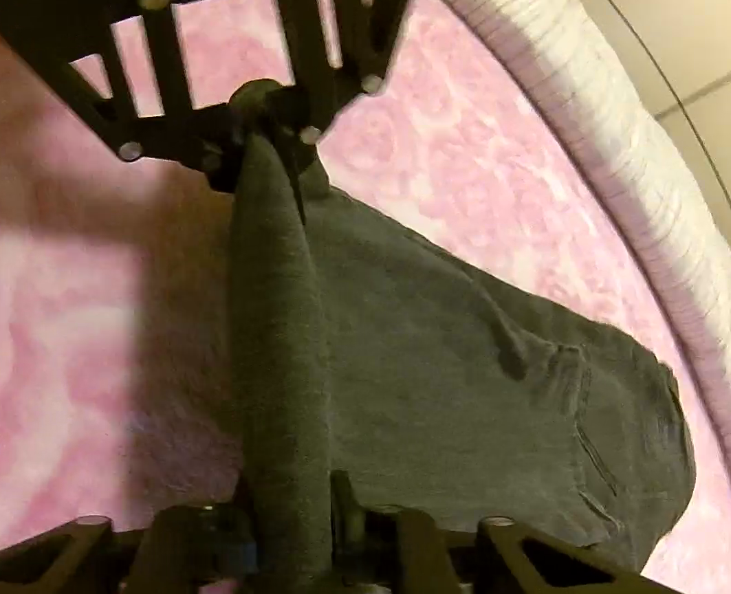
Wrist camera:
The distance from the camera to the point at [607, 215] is seventy-two centimetres.
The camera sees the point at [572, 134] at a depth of sixty-seven centimetres.
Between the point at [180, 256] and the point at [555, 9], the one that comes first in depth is the point at [180, 256].
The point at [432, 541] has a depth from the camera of eight centimetres.
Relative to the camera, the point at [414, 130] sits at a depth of thirty-eight centimetres.
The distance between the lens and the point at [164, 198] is twenty centimetres.
